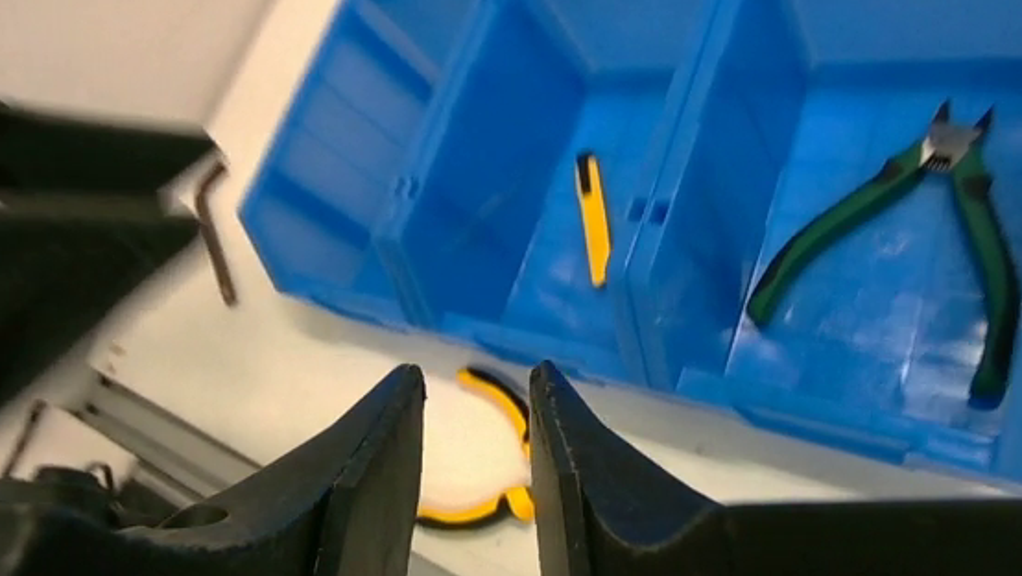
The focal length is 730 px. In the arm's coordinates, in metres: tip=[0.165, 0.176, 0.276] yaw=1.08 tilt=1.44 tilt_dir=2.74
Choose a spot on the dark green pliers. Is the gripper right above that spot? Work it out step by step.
Dark green pliers: pixel (949, 150)
Where the gripper would land: (789, 568)
Gap right in the image ≈ 0.118 m
Gap up in the image ≈ 0.178 m
Image right, in the arm's axes = (cos(yaw), sin(yaw)) = (cos(1.08), sin(1.08)) = (0.471, 0.882)
Image up, in the arm's axes = (-sin(yaw), cos(yaw)) = (-0.882, 0.471)
Move = gap right × image right + gap up × image up = 0.118 × (0.471, 0.882) + 0.178 × (-0.882, 0.471) = (-0.101, 0.188) m
New position = tip + move = (0.165, 0.176) + (-0.101, 0.188) = (0.064, 0.364) m
Distance to move = √((-0.101)² + 0.188²) = 0.213 m
Lined up (within 0.02 m)? 0.213 ≥ 0.02, so no
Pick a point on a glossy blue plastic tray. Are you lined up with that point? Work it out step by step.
Glossy blue plastic tray: pixel (740, 60)
Where the gripper would land: (789, 568)
Gap right in the image ≈ 0.046 m, ignoring height (the point only appears left of the landing spot because of the viewpoint)
Gap up in the image ≈ 0.212 m
Image right, in the arm's axes = (cos(yaw), sin(yaw)) = (cos(1.08), sin(1.08)) = (0.471, 0.882)
Image up, in the arm's axes = (-sin(yaw), cos(yaw)) = (-0.882, 0.471)
Move = gap right × image right + gap up × image up = 0.046 × (0.471, 0.882) + 0.212 × (-0.882, 0.471) = (-0.165, 0.140) m
New position = tip + move = (0.165, 0.176) + (-0.165, 0.140) = (0.000, 0.316) m
Distance to move = √((-0.165)² + 0.140²) = 0.216 m
Lined up (within 0.02 m)? 0.216 ≥ 0.02, so no
